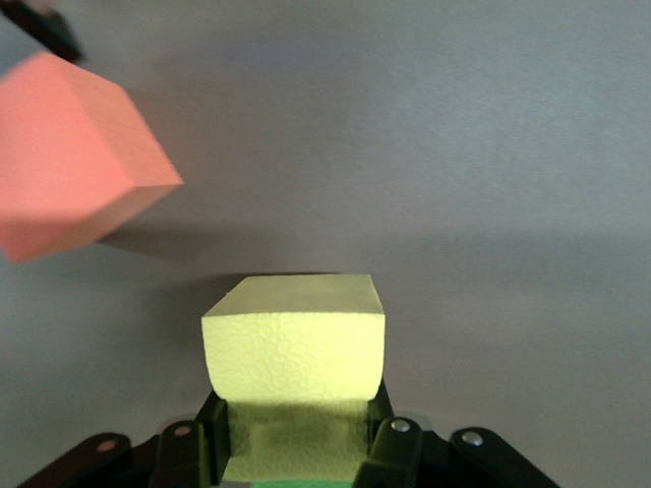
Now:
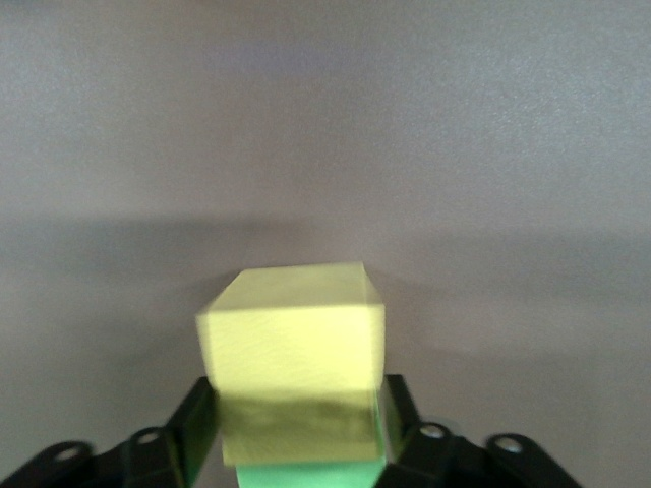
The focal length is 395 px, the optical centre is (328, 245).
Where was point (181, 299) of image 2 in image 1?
[193, 383]
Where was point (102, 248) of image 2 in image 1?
[120, 342]
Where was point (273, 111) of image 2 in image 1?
[272, 226]
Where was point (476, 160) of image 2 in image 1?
[440, 262]
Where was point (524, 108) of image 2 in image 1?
[476, 222]
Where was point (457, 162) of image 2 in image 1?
[425, 264]
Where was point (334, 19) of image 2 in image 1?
[322, 154]
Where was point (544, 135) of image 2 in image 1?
[493, 243]
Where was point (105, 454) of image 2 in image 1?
on the gripper
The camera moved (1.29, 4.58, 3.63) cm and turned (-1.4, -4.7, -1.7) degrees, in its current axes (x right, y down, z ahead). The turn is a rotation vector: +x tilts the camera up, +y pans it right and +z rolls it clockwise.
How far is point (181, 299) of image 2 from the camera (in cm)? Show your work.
Match in image 1: (193, 383)
Lens distortion: small
Corrected for the turn = (193, 383) rotated by (1.4, 4.7, 1.7) degrees = (225, 366)
Shift in y = 366 - 299 = 67 px
Pixels from centre = 366 - 245 = 121 px
Depth = (focal length * move down - pixels from centre * move ahead) / shift = (395 * 4.58 - 121 * 3.63) / 67 = (1809.1 - 439.23) / 67 = 1369.87 / 67 = 20.4 cm
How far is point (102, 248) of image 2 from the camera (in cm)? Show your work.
Match in image 1: (120, 342)
Lens distortion: small
Corrected for the turn = (120, 342) rotated by (1.4, 4.7, 1.7) degrees = (158, 323)
Shift in y = 323 - 248 = 75 px
Pixels from centre = 323 - 245 = 78 px
Depth = (focal length * move down - pixels from centre * move ahead) / shift = (395 * 4.58 - 78 * 3.63) / 75 = (1809.1 - 283.14) / 75 = 1525.96 / 75 = 20.3 cm
